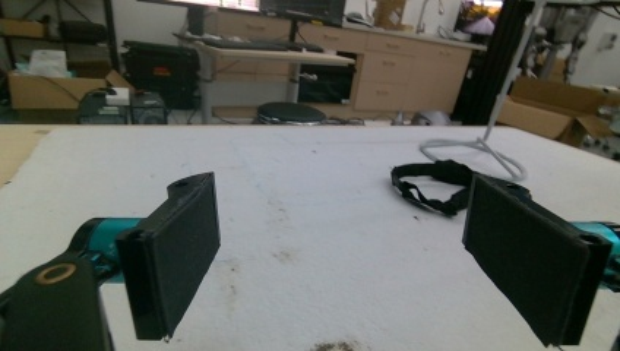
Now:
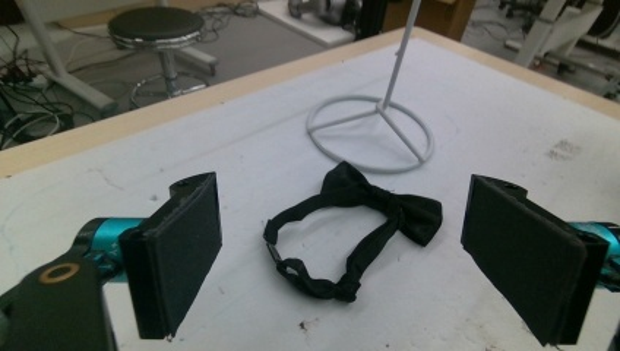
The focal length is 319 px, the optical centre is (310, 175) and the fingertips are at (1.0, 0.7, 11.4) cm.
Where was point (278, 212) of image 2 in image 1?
[401, 165]
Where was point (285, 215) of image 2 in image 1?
[405, 169]
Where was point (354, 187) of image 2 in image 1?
[458, 168]
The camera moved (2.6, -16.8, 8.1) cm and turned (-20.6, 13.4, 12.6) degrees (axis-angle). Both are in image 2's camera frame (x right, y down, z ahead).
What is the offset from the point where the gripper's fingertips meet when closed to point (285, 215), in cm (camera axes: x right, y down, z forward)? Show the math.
Same point in image 1: (405, 169)
Lens distortion: small
With the camera's turn undone = (405, 169) rotated by (20.6, -13.4, -12.6) degrees = (315, 38)
Parallax in y = 38 - 215 = -177 px
Pixels from centre = 38 - 175 = -137 px
Depth = (focal length * move down - pixels from centre * move ahead) / parallax = (319 * (-16.8) - (-137) * 8.1) / (-177) = (-5359.2 - (-1109.7)) / (-177) = -4249.5 / (-177) = 24.0 cm
Right of the camera = (x - centre x) * depth / focal length = (285 - 310) * 24.0 / 319 = -1.9 cm
Down from the camera = (y - centre y) * depth / focal length = (215 - 175) * 24.0 / 319 = 3.0 cm
From the fingertips = (right, down, depth) - fingertips = (-1.9, 3.0, 24.0) - (1.0, 0.7, 11.4) = (-2.9, 2.3, 12.6) cm
Would closing now pinch that exact spot? no
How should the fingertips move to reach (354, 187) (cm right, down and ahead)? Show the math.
Same point in image 1: (458, 168)
Lens distortion: small
With the camera's turn undone = (458, 168) rotated by (20.6, -13.4, -12.6) degrees = (366, 27)
Parallax in y = 27 - 187 = -160 px
Pixels from centre = 27 - 175 = -148 px
Depth = (focal length * move down - pixels from centre * move ahead) / parallax = (319 * (-16.8) - (-148) * 8.1) / (-160) = (-5359.2 - (-1198.8)) / (-160) = -4160.4 / (-160) = 26.0 cm
Right of the camera = (x - centre x) * depth / focal length = (354 - 310) * 26.0 / 319 = 3.6 cm
Down from the camera = (y - centre y) * depth / focal length = (187 - 175) * 26.0 / 319 = 1.0 cm
From the fingertips = (right, down, depth) - fingertips = (3.6, 1.0, 26.0) - (1.0, 0.7, 11.4) = (2.6, 0.3, 14.6) cm
Would closing now pinch that exact spot? no
